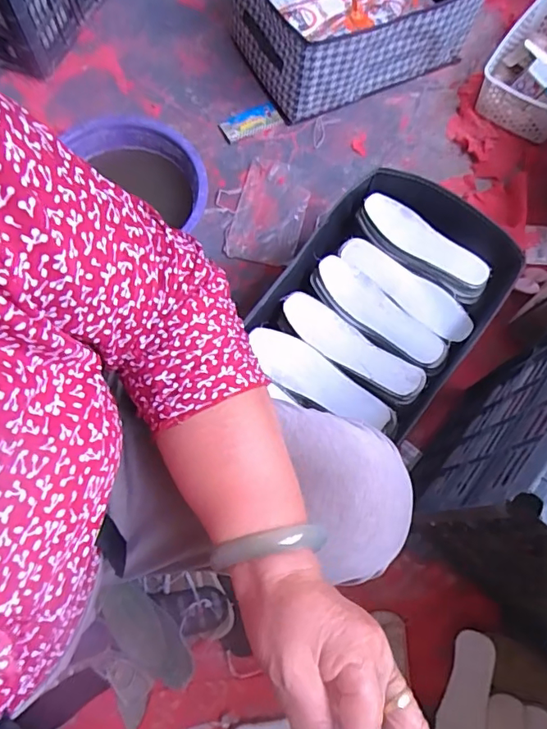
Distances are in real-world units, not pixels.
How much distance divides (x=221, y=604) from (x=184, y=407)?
521mm

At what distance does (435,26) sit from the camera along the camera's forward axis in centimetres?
95.4

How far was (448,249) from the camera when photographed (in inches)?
31.80

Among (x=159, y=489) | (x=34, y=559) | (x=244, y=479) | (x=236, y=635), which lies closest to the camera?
(x=34, y=559)

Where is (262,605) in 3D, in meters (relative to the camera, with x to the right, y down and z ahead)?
(-0.006, 0.131, 0.278)

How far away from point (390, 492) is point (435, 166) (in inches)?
33.72

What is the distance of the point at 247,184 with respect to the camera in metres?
1.00

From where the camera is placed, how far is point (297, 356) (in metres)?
0.73

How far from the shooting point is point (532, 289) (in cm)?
91.5

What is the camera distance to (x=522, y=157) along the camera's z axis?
1038mm

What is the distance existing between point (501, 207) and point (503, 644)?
2.524 feet

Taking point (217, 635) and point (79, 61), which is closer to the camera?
point (217, 635)

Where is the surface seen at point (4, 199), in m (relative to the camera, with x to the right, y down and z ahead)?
(-0.117, -0.072, 0.221)

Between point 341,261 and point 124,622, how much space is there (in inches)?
24.60

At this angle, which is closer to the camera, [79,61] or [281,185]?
[281,185]

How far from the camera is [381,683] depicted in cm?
25.7

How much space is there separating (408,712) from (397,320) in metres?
0.58

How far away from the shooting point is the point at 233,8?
1.07 meters

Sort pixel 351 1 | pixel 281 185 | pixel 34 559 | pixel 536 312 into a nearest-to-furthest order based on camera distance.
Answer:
pixel 34 559 < pixel 536 312 < pixel 281 185 < pixel 351 1

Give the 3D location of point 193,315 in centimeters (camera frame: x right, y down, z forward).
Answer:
(-5.4, -3.3, 34.7)

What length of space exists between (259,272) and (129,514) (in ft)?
1.98

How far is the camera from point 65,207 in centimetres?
25.5

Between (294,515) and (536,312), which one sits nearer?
(294,515)
